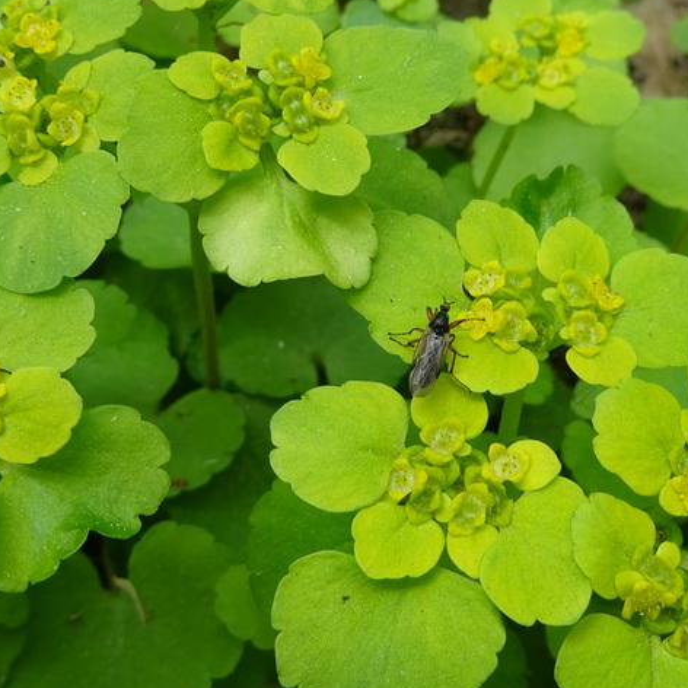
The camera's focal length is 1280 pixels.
> distance camera the green stem at [204, 299]
5.1 inches
